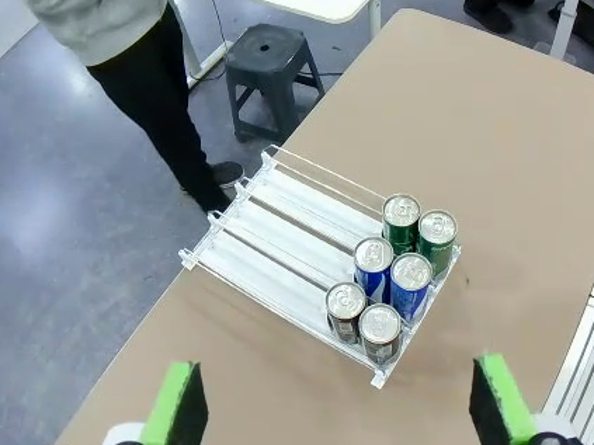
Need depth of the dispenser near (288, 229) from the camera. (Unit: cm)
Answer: Approx. 82.8 cm.
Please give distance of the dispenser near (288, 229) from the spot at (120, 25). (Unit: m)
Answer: Approx. 0.676 m.
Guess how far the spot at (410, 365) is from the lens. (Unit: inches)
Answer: Approx. 27.3 in.
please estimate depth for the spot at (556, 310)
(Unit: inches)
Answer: Approx. 27.4 in.
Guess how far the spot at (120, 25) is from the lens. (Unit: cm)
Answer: Approx. 108.5 cm.
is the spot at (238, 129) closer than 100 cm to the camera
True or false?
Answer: False.
